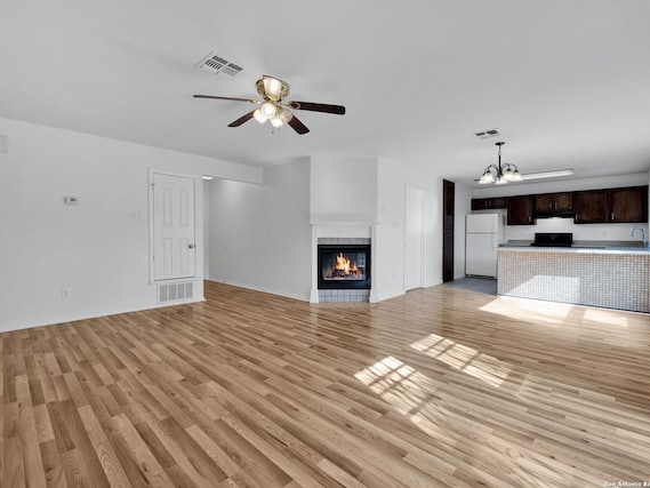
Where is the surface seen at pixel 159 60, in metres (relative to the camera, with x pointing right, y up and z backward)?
(-1.32, 1.47, -2.53)

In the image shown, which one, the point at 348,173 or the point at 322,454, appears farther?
the point at 348,173

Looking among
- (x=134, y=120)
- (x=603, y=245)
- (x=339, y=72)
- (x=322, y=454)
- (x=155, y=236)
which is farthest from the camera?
(x=603, y=245)

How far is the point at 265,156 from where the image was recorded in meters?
5.59

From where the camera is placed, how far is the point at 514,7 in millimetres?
1822

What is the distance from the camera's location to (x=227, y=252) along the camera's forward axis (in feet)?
25.0

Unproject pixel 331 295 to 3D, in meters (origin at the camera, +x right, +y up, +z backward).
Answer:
(0.14, -0.94, -5.64)

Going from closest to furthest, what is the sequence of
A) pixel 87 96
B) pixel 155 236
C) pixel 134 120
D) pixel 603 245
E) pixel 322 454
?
pixel 322 454 → pixel 87 96 → pixel 134 120 → pixel 155 236 → pixel 603 245

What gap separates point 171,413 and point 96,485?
599 millimetres

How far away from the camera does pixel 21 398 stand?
7.88 ft

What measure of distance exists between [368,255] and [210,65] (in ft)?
12.7

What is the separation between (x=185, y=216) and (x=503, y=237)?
306 inches

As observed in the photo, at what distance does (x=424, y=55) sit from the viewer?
2347 mm

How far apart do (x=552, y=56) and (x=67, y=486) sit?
13.3 feet

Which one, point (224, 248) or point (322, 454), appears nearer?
point (322, 454)

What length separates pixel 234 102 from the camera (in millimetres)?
3301

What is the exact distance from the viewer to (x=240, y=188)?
23.7 ft

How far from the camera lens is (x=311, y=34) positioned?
2162mm

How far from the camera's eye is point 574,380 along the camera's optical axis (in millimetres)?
2524

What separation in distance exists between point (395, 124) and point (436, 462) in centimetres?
345

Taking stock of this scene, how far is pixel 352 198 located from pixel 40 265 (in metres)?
4.58

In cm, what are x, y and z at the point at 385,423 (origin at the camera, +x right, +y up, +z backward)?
(40, -116, -199)

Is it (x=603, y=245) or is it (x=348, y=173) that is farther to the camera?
(x=603, y=245)
